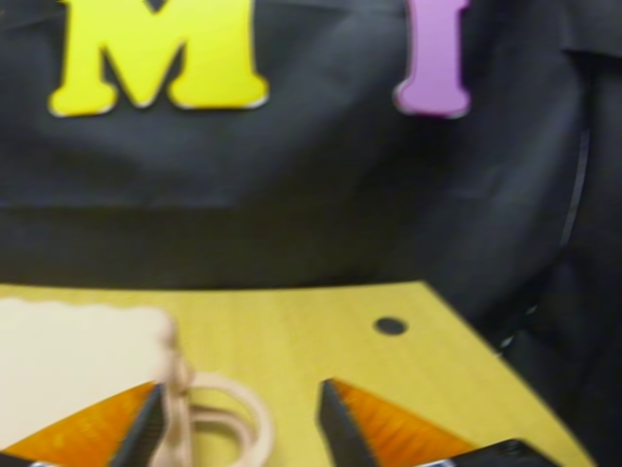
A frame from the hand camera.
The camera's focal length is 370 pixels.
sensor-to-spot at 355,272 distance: 25.2 inches
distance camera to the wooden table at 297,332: 19.7 inches
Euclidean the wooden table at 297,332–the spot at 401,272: 10.4 inches
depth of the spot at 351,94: 20.6 inches
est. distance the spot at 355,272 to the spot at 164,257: 13.0 inches
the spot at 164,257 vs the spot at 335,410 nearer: the spot at 335,410
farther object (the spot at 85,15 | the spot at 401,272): the spot at 401,272
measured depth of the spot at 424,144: 22.8 inches
